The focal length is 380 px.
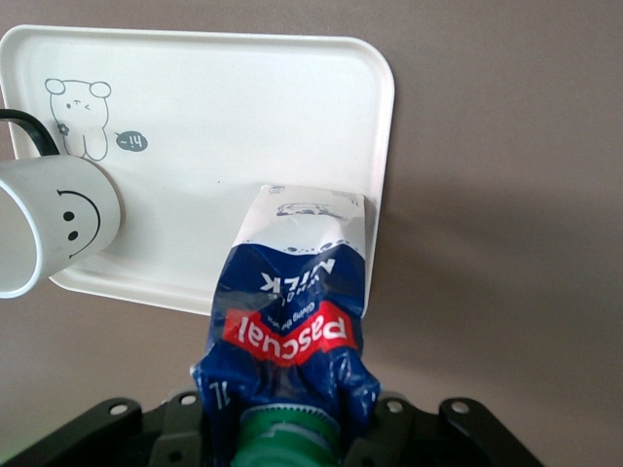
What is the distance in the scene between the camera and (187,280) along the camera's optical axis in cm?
32.9

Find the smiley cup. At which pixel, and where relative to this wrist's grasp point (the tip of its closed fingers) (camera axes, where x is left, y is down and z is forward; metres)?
(54, 229), offset (0.164, -0.064, 0.089)

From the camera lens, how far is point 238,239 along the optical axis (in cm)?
15.6

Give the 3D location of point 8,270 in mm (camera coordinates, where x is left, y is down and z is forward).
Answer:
(228, 27, 278)

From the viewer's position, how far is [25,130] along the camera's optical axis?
0.29 meters

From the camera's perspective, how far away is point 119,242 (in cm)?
33.2

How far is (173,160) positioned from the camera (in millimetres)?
297

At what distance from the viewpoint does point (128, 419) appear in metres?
0.10

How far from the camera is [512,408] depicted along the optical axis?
1.005 feet

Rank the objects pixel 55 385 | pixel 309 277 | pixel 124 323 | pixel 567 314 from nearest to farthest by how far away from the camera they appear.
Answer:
pixel 309 277
pixel 567 314
pixel 124 323
pixel 55 385

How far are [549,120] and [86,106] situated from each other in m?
0.34

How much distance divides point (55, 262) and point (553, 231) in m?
0.35

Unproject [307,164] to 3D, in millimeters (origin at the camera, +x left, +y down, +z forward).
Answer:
(5, -51, 276)

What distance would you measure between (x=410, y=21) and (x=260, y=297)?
20.5 centimetres

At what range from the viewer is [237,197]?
0.29 metres

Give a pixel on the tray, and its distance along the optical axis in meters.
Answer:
(243,117), 0.275 meters

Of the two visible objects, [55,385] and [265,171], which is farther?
[55,385]

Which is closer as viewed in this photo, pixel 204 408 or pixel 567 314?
pixel 204 408

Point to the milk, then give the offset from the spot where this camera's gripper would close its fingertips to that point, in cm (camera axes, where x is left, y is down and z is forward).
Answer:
[292,303], offset (-0.3, -3.6, -3.4)

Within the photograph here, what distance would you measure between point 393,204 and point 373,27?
118 mm
